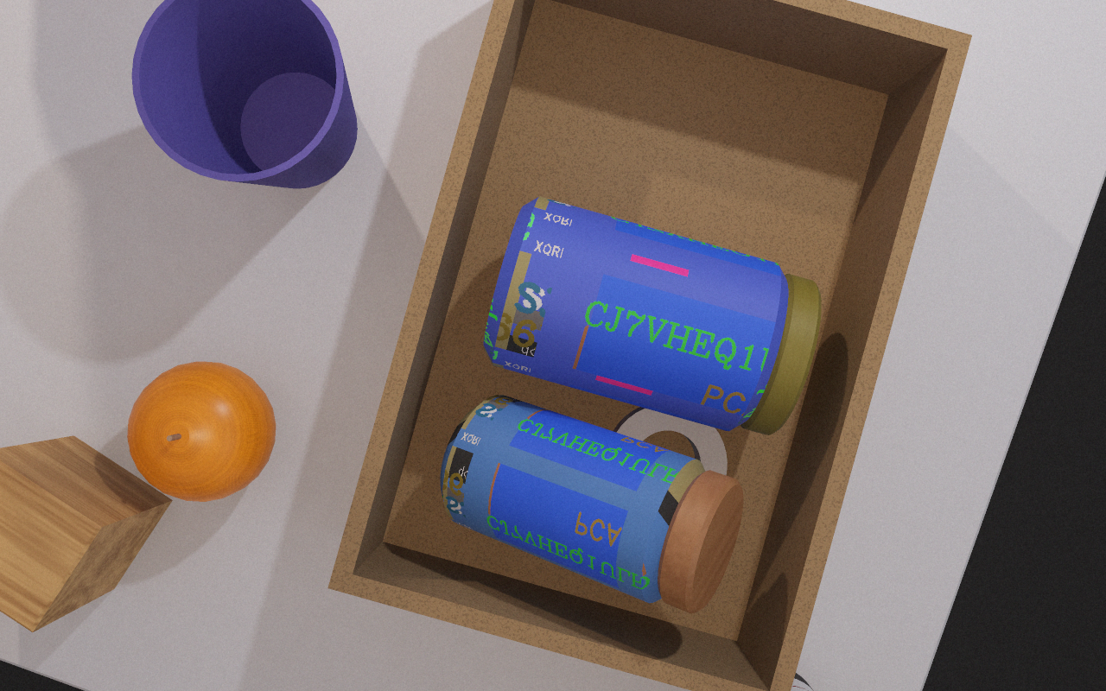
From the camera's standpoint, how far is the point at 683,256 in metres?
0.41

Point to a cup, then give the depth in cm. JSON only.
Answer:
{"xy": [246, 91], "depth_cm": 47.5}

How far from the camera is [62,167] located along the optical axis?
0.48 meters

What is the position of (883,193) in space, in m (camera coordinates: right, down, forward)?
(0.152, -0.070, 0.443)

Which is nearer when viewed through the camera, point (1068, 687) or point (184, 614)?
point (184, 614)

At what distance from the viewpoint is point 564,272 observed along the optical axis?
15.79 inches

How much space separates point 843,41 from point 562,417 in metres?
0.21

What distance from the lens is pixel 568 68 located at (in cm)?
48.2

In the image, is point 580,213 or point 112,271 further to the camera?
point 112,271

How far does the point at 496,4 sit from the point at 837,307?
0.699ft

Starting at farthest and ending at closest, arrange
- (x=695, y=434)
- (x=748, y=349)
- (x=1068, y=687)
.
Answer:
(x=1068, y=687) → (x=695, y=434) → (x=748, y=349)

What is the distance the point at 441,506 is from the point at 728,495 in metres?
0.16

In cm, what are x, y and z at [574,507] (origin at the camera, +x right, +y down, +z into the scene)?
(0.9, 6.6, 39.4)

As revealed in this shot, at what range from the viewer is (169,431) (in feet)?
1.39

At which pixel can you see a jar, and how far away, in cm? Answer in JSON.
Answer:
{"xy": [593, 501], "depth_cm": 39.2}

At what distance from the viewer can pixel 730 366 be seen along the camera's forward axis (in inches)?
15.84

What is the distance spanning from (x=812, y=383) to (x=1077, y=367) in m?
0.85

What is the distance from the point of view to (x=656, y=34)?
0.48 metres

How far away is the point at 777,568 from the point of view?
44.5 centimetres
